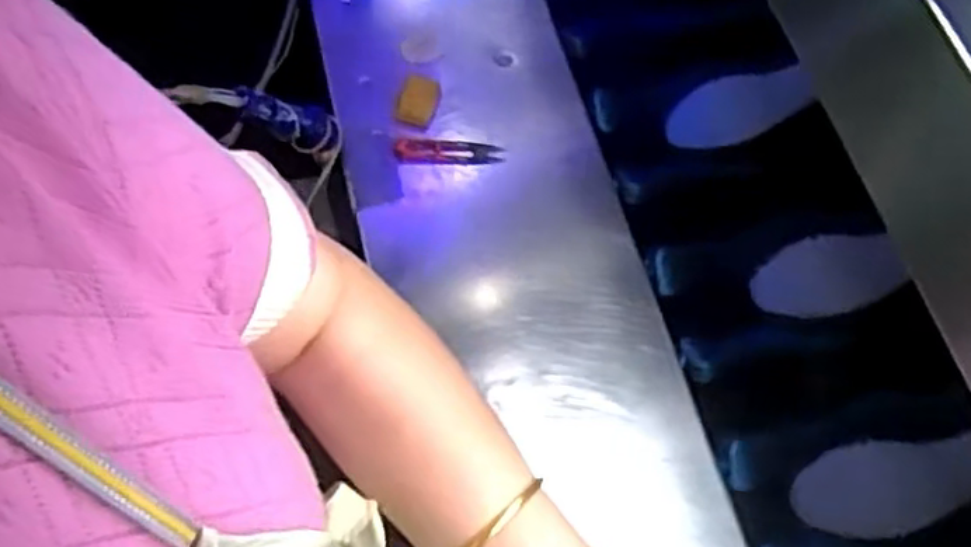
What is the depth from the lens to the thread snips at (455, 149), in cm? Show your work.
Opposite edges: (392, 150), (502, 158)
Actual size across the view: about 10.4 cm
Size in pixels = sqrt((502 - 392)^2 + (158 - 150)^2) = 110 px
Focal length: about 890 px
Depth = focal length * actual size / size in pixels = 890 * 10.4 / 110 = 84.1 cm
